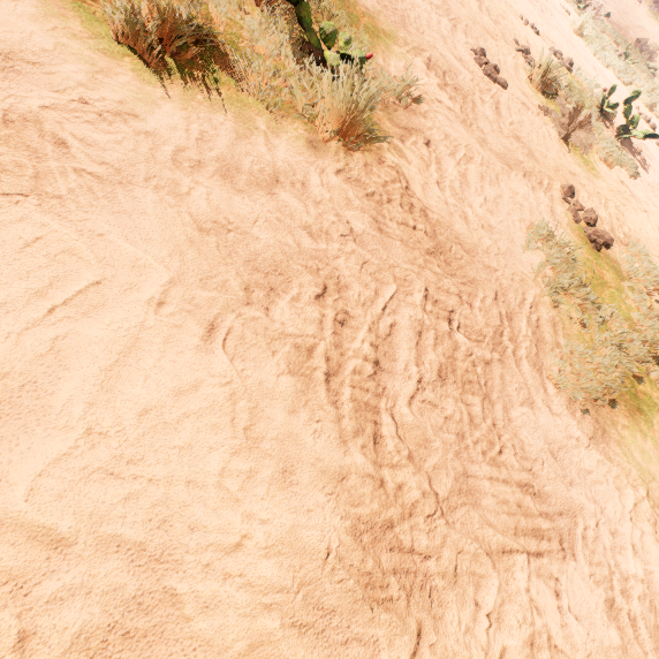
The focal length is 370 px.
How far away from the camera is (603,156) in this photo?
18.0 ft

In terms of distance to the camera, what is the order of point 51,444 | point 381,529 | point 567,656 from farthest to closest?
point 567,656
point 381,529
point 51,444

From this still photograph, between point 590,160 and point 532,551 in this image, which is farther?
point 590,160

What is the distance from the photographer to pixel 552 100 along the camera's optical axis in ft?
18.6

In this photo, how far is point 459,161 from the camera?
3124mm

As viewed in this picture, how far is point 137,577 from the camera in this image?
40.7 inches

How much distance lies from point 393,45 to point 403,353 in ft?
10.6

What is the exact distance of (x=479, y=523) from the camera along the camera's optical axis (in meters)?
1.69

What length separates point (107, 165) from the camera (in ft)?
4.88

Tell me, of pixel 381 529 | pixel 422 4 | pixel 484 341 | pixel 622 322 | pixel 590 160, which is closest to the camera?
pixel 381 529

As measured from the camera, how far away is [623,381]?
2.96 m

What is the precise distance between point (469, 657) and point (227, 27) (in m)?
3.45

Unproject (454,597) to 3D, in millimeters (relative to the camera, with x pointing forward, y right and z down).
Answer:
(1475, 488, 1048)

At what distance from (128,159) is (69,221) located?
1.35 ft

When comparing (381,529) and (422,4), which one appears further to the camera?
(422,4)

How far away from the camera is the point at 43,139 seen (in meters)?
1.39

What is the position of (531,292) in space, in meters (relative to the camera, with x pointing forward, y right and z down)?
(2.78, 1.51, -0.28)

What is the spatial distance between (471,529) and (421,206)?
6.39ft

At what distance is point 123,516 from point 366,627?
0.89 metres

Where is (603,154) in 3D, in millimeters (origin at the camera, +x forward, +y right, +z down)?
(5476, 4035, -2583)

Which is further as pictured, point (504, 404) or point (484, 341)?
point (484, 341)

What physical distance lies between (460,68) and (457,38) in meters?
0.91

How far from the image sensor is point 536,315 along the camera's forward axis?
269cm
